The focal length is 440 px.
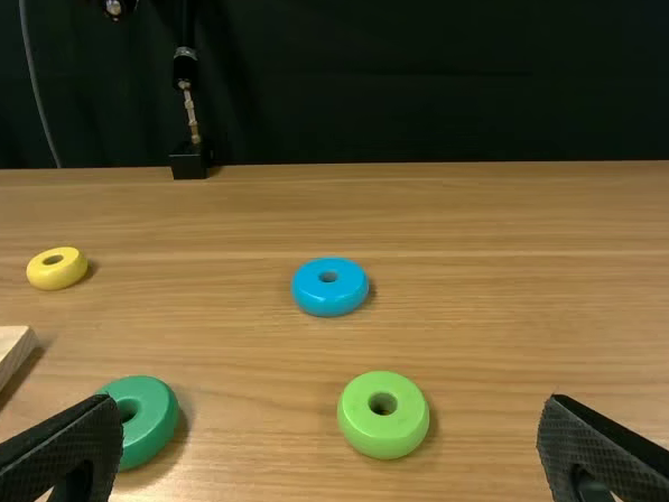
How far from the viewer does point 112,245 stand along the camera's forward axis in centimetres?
44.6

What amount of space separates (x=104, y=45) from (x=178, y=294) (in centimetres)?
47.8

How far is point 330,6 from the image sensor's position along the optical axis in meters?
0.605

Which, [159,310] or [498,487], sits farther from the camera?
[159,310]

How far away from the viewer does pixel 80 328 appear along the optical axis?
1.120 feet

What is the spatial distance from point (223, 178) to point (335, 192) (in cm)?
15.8

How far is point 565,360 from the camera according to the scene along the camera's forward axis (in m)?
0.302

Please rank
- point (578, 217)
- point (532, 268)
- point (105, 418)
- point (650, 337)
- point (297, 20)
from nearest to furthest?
point (105, 418)
point (650, 337)
point (532, 268)
point (578, 217)
point (297, 20)

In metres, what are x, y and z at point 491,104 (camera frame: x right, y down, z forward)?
(0.233, -0.218, 0.653)

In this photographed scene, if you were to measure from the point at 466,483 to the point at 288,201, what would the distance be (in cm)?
36.7

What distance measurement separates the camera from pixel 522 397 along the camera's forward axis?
276 millimetres

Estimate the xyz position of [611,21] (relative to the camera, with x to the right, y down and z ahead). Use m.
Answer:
(0.371, -0.308, 0.589)

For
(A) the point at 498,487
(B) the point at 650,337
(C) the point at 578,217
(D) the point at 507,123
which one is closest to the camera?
(A) the point at 498,487

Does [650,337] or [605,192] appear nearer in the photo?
[650,337]

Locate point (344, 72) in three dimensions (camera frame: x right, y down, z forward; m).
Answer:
(0.015, -0.264, 0.646)

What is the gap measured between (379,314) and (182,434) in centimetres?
16.7

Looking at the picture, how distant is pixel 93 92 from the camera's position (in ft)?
2.208

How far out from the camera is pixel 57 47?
64.4cm

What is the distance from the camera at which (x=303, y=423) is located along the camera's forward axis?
264 millimetres

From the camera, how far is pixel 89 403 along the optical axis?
0.277 feet

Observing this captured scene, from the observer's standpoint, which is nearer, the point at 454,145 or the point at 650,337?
the point at 650,337

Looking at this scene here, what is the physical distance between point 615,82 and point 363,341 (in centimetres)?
57.5

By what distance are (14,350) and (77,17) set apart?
0.541m
